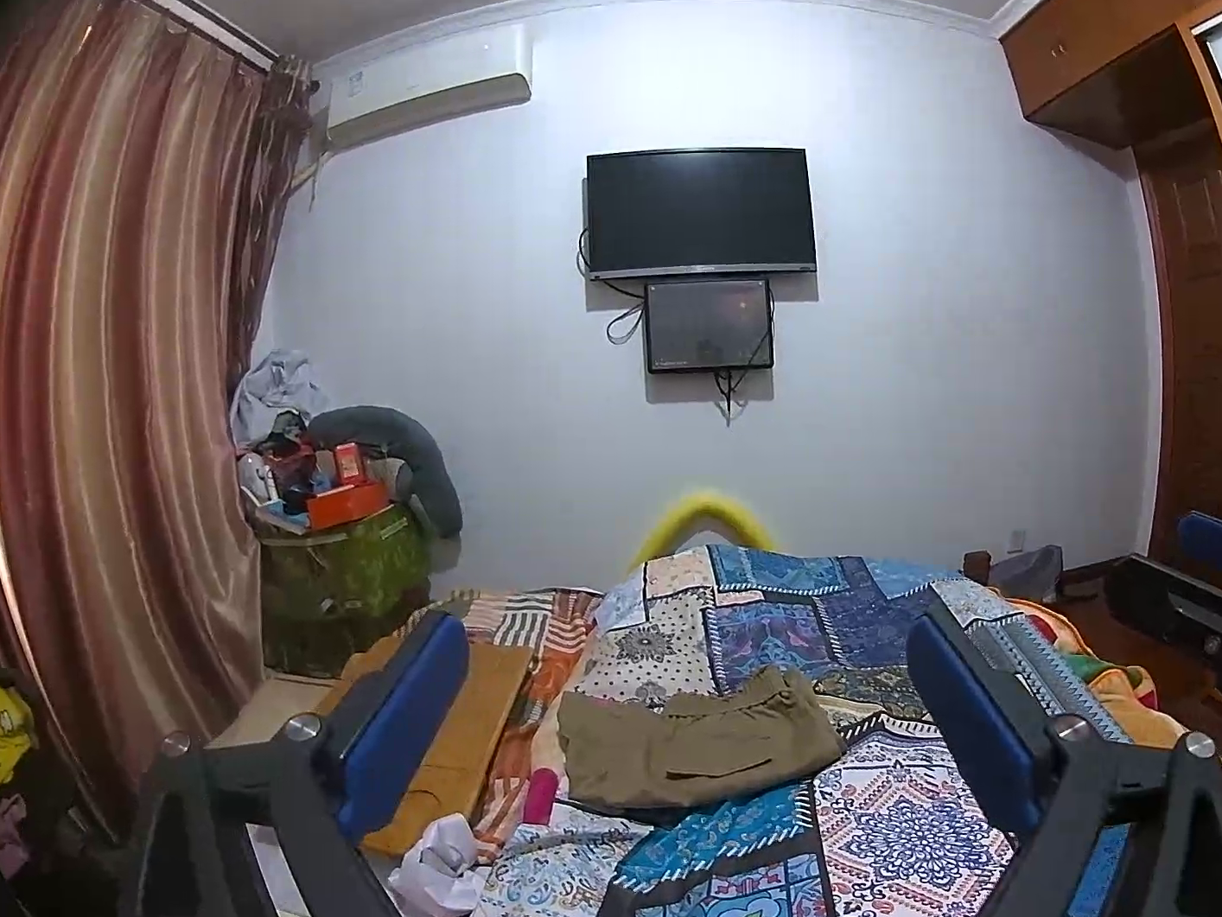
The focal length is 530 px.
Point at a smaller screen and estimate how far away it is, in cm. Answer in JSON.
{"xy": [708, 324], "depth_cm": 160.4}
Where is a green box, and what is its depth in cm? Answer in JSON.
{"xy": [340, 589], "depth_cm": 130.1}
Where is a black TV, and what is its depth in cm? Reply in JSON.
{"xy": [699, 211], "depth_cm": 155.3}
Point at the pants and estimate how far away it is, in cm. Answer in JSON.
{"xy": [696, 747], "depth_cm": 54.4}
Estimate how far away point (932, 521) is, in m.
1.82
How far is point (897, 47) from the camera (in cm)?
150.3
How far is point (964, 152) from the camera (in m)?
1.59
